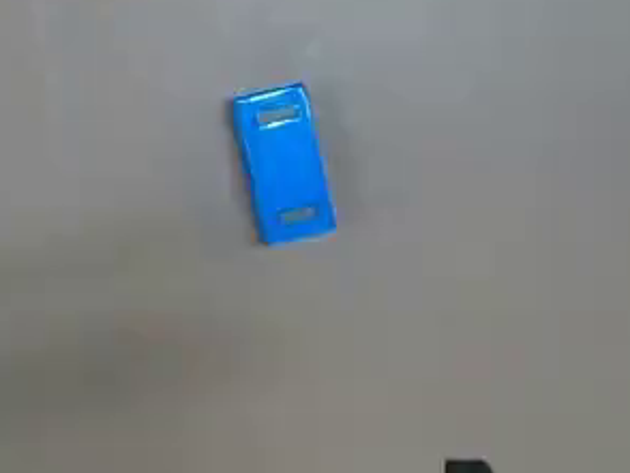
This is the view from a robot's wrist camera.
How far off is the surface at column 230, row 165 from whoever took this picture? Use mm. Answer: Depth: 610 mm.
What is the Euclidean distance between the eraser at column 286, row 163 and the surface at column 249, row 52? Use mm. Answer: That's roughly 89 mm.
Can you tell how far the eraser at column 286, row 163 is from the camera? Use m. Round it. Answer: Somewhere near 0.58 m.
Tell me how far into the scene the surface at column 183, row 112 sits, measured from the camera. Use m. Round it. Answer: 0.60 m from the camera.
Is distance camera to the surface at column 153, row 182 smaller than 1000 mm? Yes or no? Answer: yes
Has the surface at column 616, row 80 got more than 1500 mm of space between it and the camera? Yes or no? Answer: no
